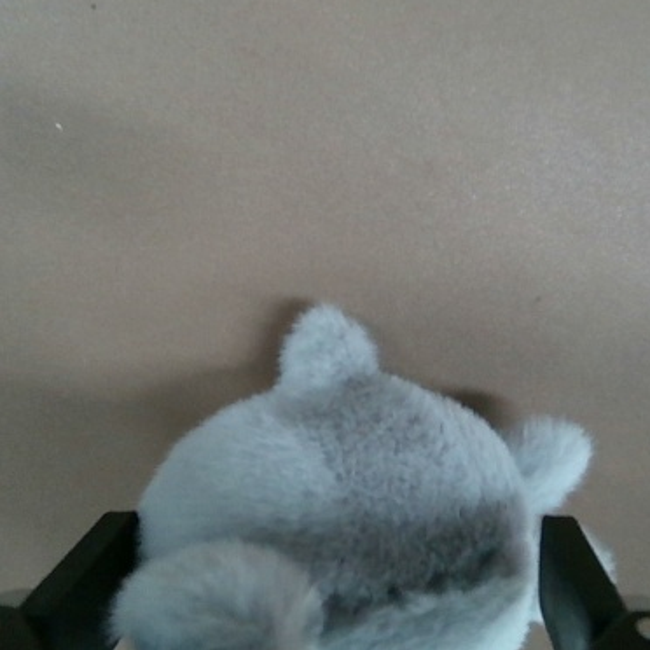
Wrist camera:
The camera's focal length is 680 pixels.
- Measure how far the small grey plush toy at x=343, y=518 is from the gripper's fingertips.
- Around 1.6 inches to the small grey plush toy at x=343, y=518.
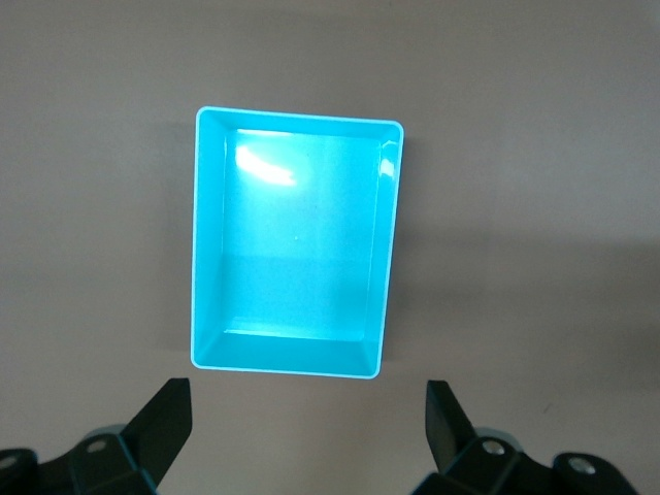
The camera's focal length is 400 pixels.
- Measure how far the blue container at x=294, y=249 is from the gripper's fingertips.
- Around 17.0 inches to the blue container at x=294, y=249.
